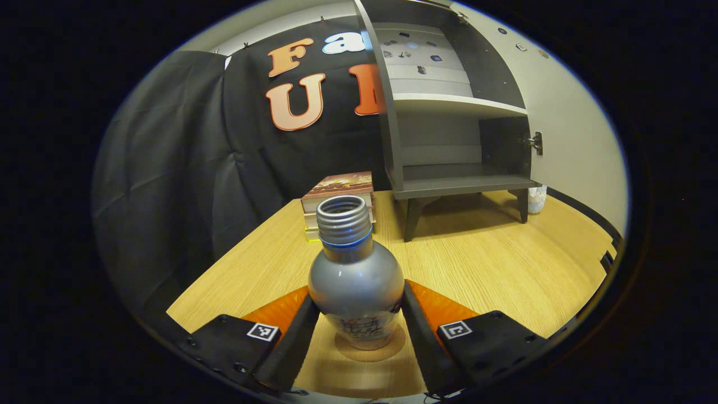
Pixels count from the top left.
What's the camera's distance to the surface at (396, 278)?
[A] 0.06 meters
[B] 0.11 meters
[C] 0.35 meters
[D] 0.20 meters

B

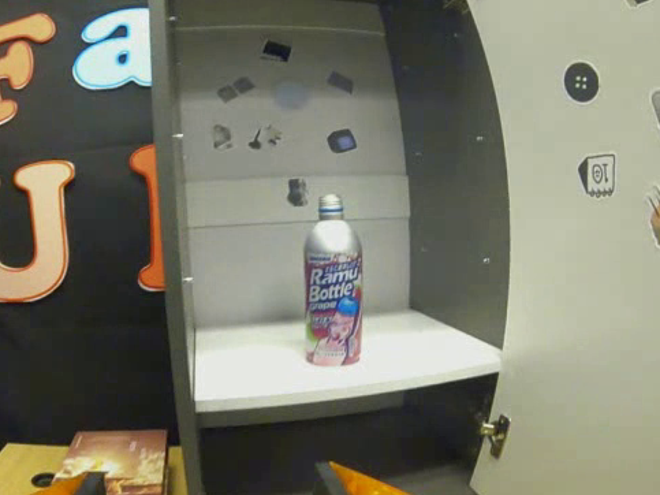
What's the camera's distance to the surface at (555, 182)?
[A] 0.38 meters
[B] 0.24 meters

A

